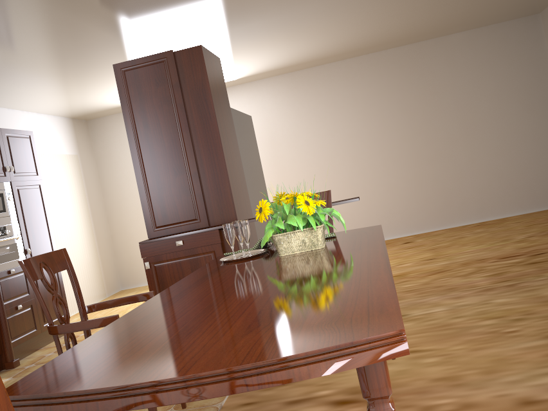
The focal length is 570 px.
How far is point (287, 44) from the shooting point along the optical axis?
19.6 ft

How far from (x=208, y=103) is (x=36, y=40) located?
1.37 m

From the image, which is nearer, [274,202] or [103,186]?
[274,202]

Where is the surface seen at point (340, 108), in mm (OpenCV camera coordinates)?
(888, -1295, 7501)

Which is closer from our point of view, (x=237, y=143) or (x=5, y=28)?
(x=5, y=28)

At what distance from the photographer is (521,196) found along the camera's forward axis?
23.6 feet

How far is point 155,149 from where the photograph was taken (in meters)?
4.43

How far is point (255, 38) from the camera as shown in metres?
5.44

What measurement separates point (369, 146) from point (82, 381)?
6.74 meters

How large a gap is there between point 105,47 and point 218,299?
3831 mm

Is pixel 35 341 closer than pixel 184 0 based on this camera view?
No

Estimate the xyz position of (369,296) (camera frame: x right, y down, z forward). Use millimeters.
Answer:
(198, 187, 1185)

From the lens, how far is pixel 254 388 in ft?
2.98

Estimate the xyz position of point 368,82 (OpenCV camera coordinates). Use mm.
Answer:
(1255, -1633, 7414)

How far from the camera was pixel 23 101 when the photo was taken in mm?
6153

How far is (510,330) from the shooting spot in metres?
3.07

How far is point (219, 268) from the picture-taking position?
214 cm

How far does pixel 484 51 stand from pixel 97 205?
18.3 ft

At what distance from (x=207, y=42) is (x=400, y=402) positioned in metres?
3.83

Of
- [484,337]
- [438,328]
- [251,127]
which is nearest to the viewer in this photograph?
[484,337]

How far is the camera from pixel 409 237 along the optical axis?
7.33m

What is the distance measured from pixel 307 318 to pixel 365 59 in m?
6.74

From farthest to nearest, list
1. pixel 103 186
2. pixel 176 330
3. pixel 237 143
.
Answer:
1. pixel 103 186
2. pixel 237 143
3. pixel 176 330
